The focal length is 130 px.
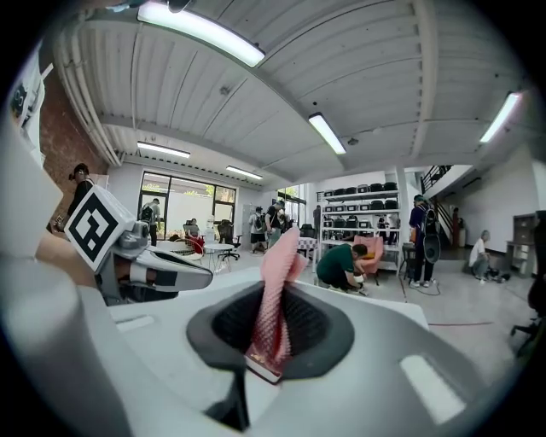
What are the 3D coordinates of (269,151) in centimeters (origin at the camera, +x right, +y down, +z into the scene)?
(-11.6, -170.5, 310.9)

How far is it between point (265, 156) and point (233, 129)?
1.267m

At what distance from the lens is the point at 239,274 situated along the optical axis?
635mm

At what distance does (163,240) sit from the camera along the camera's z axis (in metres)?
3.511

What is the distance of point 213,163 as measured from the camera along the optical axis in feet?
12.180

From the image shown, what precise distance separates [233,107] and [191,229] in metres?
3.646

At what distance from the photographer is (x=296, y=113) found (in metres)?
1.597

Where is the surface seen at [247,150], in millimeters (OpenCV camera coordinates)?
(-664, -1720, 3061)

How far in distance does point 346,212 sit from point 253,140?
113.92 inches

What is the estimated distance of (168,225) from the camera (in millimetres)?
3651

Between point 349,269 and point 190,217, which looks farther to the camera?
point 190,217

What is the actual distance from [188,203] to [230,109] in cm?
362.4

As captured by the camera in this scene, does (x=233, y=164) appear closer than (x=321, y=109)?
No

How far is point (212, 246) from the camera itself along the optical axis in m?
2.071

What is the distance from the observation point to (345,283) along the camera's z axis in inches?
71.59

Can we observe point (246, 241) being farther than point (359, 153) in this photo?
Yes

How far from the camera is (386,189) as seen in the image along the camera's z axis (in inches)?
97.29
